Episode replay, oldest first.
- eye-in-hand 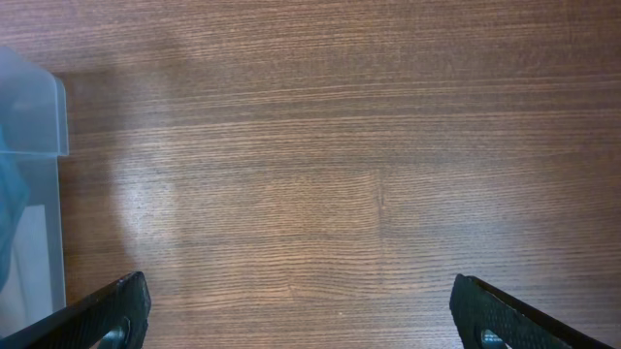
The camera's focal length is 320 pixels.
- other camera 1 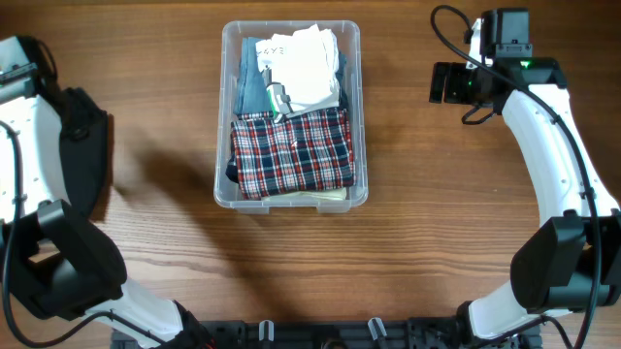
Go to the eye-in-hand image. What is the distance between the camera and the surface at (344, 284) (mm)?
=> 252 millimeters
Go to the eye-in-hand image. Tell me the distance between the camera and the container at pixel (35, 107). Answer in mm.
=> 231 millimeters
